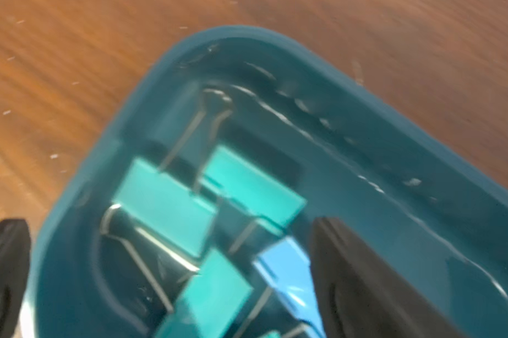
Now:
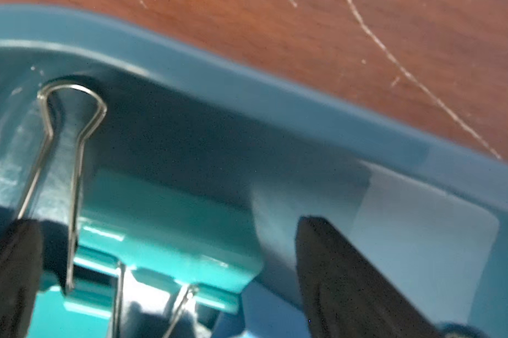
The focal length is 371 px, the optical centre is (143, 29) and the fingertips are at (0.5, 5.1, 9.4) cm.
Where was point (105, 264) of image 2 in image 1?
[216, 188]
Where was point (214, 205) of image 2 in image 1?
[276, 183]
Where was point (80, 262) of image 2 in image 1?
[203, 182]
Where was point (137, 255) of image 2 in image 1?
[232, 190]
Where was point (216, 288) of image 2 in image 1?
[270, 220]
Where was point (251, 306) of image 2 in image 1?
[287, 239]
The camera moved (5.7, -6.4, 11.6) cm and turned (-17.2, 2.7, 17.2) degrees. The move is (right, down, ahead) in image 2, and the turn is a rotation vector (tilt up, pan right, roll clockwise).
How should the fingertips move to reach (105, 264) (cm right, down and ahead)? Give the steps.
Same point in image 1: (216, 188)
Lens distortion: small
Corrected for the turn = (216, 188) rotated by (17.2, -2.7, -17.2) degrees = (218, 45)
Shift in y = 45 - 264 = -219 px
Pixels from centre = 45 - 29 = 16 px
Depth = (focal length × move down - pixels from centre × move ahead) / shift = (371 × (-6.4) - 16 × 11.6) / (-219) = (-2374.4 - 185.6) / (-219) = -2560 / (-219) = 11.7 cm
Right of the camera ≈ -1.2 cm
Down from the camera ≈ 6.9 cm
Offset = (right, down, depth) - fingertips = (-1.2, 6.9, 11.7) - (0.5, 5.1, 9.4) = (-1.7, 1.8, 2.3) cm
Between the fingers? no
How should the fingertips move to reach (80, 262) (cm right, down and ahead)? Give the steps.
Same point in image 1: (203, 182)
Lens distortion: small
Corrected for the turn = (203, 182) rotated by (17.2, -2.7, -17.2) degrees = (205, 44)
Shift in y = 44 - 262 = -218 px
Pixels from centre = 44 - 29 = 15 px
Depth = (focal length × move down - pixels from centre × move ahead) / shift = (371 × (-6.4) - 15 × 11.6) / (-218) = (-2374.4 - 174) / (-218) = -2548.4 / (-218) = 11.7 cm
Right of the camera ≈ -2.0 cm
Down from the camera ≈ 6.9 cm
Offset = (right, down, depth) - fingertips = (-2.0, 6.9, 11.7) - (0.5, 5.1, 9.4) = (-2.5, 1.8, 2.3) cm
Between the fingers? no
